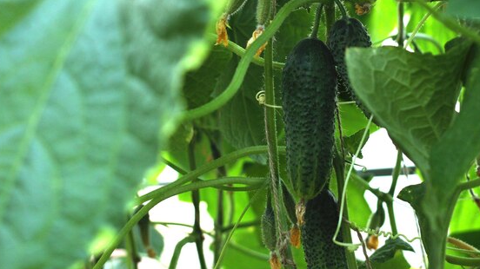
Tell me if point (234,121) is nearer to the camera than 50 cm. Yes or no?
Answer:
no
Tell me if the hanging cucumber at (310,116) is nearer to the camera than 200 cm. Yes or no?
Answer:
yes
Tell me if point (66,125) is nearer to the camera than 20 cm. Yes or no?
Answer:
no
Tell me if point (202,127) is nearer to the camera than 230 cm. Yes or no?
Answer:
yes
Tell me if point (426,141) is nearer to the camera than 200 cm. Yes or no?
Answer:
yes
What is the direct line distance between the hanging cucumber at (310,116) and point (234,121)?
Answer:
30.0 cm
